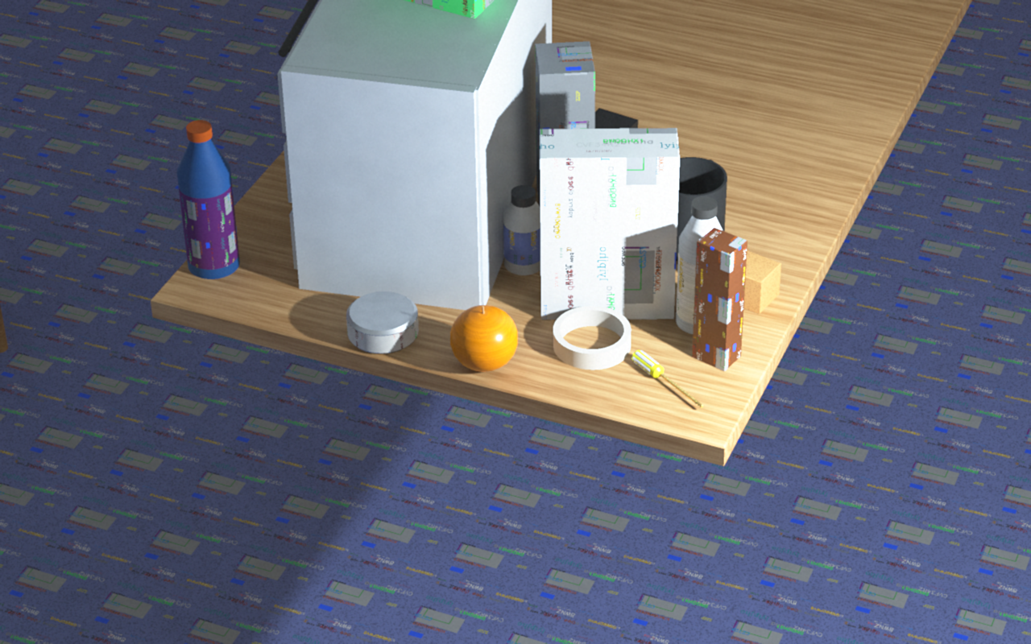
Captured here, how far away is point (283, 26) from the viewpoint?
5261 mm

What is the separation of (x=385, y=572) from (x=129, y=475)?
507 millimetres

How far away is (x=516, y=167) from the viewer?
301.5cm

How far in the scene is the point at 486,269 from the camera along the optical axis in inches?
114.65

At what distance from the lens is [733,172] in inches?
124.05

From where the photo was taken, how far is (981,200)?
4.704m

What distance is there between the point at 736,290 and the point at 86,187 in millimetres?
2303

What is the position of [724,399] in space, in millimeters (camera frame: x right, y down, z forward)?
(241, 90, 2784)

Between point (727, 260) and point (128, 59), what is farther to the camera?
point (128, 59)

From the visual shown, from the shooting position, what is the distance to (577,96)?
2.970 meters

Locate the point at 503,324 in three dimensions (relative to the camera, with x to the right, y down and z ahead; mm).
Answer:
(-14, 3, 2794)

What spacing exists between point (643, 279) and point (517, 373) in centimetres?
19.2

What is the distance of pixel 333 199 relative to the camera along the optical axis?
9.408 ft

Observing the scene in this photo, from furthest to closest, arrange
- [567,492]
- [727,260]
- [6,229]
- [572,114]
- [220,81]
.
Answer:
[220,81] → [6,229] → [567,492] → [572,114] → [727,260]

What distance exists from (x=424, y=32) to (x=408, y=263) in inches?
10.95

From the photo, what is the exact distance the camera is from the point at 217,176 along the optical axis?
114.14 inches

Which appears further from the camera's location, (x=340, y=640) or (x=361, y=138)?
(x=340, y=640)
